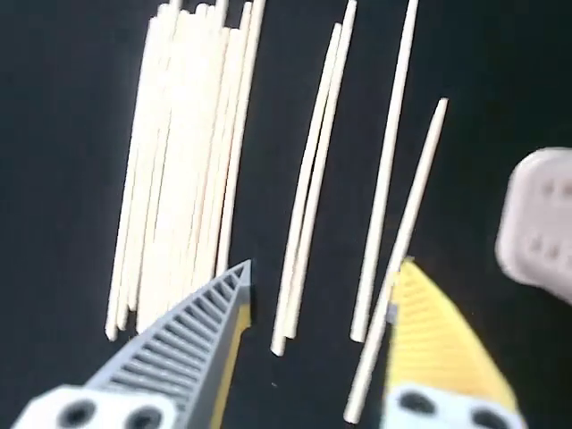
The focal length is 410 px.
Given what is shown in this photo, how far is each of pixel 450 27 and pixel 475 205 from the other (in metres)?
0.093

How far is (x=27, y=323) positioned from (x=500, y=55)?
32.3 cm

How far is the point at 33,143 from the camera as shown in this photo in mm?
258

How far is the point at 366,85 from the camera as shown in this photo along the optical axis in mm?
221

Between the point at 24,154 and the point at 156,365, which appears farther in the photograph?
the point at 24,154

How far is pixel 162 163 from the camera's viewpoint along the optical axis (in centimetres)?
24.3

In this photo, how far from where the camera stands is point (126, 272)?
0.251 metres

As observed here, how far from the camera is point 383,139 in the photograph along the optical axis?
221 millimetres

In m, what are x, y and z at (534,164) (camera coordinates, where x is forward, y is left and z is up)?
(0.203, -0.128, 0.022)

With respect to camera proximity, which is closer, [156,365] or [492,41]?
[156,365]

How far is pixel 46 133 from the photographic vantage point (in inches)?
10.08

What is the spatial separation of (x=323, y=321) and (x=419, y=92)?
0.448 feet

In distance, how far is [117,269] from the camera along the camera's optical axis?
9.93 inches

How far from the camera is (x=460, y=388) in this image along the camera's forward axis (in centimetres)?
8.1

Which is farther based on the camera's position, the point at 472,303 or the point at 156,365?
the point at 472,303

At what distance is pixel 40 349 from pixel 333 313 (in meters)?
0.193

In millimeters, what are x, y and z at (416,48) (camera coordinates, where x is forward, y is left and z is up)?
(215, -73, 85)

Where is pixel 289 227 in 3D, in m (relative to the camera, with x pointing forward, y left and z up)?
(0.233, -0.007, -0.010)

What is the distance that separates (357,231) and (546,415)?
14.3cm

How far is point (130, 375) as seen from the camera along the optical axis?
3.25 inches

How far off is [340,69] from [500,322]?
0.161 meters
